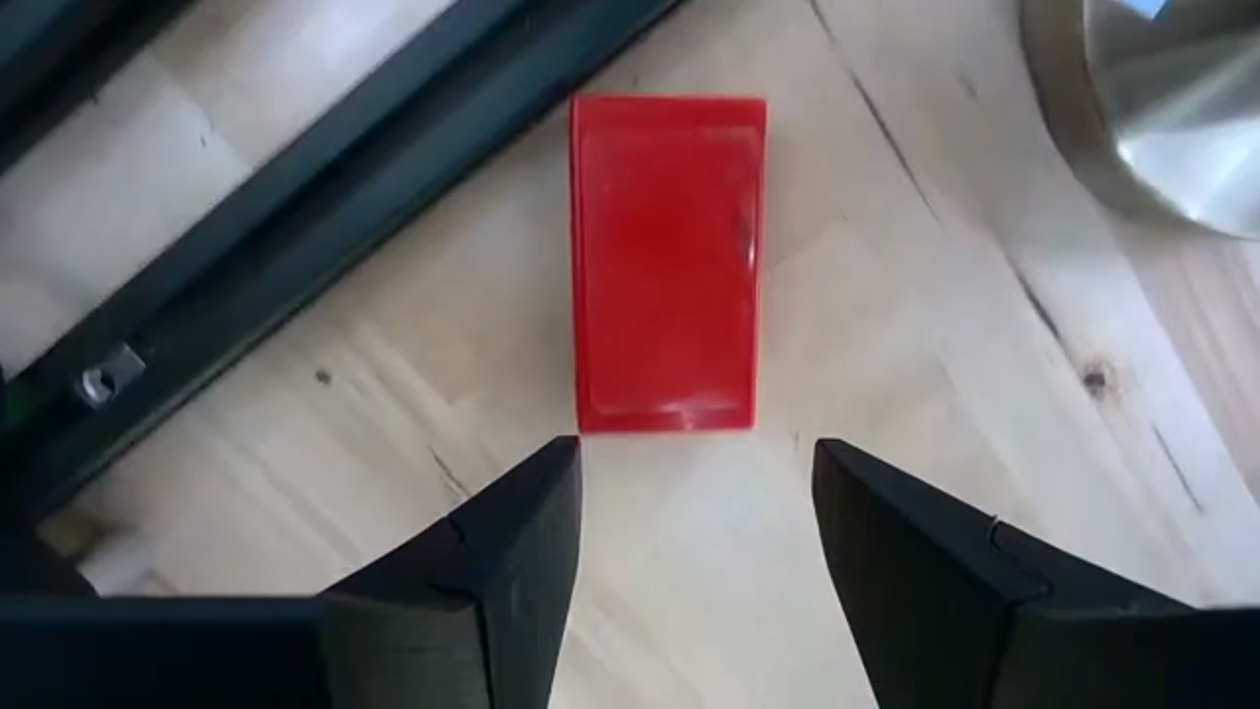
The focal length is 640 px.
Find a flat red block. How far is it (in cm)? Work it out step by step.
Location: (670, 260)
Endpoints: (668, 97), (668, 432)
Span in the image = 432 - 97 = 335 px
Real span ≈ 6.3 cm
Distance = focal length · real span / span in the image = 640 · 6.3 / 335 = 12.0 cm
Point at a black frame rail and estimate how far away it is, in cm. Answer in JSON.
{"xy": [296, 235], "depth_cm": 11.2}
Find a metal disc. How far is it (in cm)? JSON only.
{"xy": [1162, 99], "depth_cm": 11.7}
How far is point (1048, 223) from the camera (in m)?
0.141
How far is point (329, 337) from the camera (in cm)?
13.3
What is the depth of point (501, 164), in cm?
12.9
